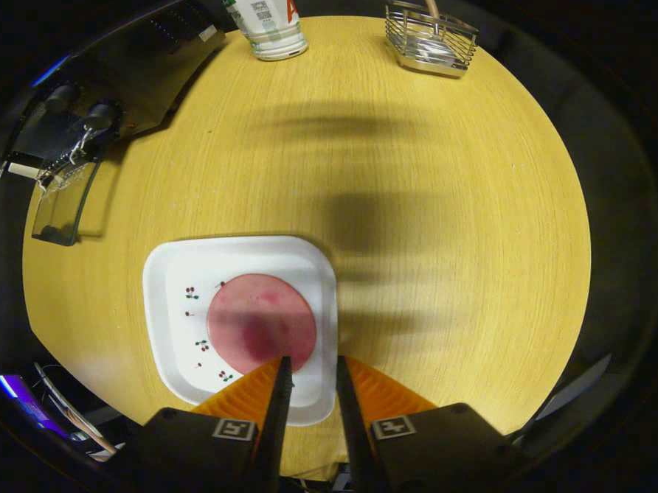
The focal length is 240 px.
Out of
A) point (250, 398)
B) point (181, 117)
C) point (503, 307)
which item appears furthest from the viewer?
point (181, 117)

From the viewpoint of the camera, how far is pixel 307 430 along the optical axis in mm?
158

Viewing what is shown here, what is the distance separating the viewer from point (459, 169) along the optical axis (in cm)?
15.3

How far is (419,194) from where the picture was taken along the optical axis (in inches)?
6.16

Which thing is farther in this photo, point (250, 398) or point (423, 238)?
point (423, 238)

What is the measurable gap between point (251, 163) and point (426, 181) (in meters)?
0.13

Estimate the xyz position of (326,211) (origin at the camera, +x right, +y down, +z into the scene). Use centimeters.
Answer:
(-0.2, -2.8, 16.4)

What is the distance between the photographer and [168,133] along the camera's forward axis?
7.39 inches

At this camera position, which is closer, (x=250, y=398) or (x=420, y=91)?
(x=250, y=398)

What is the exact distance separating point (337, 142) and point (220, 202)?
0.10 metres

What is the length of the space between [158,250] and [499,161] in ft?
0.95

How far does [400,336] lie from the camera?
0.505ft

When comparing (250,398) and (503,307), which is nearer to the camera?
(250,398)

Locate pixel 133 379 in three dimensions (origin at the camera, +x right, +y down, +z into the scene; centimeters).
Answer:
(-24.7, 19.1, 18.2)

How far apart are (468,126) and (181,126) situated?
10.64 inches

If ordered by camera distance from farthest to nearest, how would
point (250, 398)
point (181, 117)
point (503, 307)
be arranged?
point (181, 117)
point (503, 307)
point (250, 398)

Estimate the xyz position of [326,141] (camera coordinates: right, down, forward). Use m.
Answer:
(-0.001, -0.091, 0.167)

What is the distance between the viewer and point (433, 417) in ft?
0.19

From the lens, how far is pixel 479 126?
0.15m

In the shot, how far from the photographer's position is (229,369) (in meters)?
0.16

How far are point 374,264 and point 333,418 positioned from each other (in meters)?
0.16

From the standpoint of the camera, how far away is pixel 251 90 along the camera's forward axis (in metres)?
0.18

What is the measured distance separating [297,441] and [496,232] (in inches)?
10.88
